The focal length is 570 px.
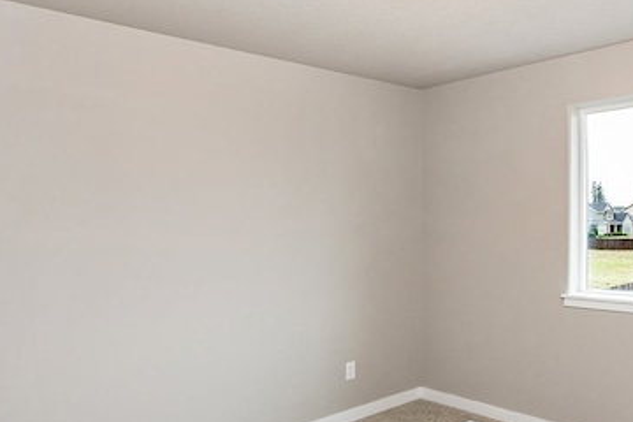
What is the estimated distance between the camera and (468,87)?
4.07 metres

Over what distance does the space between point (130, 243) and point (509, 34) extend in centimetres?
231

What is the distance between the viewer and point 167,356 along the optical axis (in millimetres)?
3241

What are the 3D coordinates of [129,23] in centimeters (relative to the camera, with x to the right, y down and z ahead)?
(-93, -95, 309)

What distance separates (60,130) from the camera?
2.95m

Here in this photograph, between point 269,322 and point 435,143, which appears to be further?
point 435,143

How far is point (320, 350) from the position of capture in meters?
3.86

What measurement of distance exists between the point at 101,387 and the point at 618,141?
325cm

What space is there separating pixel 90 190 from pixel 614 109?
10.0 feet

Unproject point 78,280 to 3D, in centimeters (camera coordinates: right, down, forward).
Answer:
(-113, 34, 298)

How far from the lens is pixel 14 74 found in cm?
285

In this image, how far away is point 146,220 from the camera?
319cm

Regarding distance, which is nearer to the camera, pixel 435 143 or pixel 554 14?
pixel 554 14

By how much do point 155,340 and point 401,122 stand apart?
2.32 metres

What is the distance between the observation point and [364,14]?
2.83 metres

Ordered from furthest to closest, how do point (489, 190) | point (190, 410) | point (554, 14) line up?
point (489, 190) > point (190, 410) > point (554, 14)

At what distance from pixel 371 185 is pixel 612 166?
1657 millimetres

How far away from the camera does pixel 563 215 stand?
11.3 feet

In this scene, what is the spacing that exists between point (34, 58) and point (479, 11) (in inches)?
83.0

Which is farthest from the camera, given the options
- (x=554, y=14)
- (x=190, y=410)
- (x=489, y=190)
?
(x=489, y=190)

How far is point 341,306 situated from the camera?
13.1 feet

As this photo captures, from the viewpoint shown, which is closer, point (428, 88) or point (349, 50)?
point (349, 50)

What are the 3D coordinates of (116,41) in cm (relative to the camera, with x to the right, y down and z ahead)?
(-99, -87, 311)
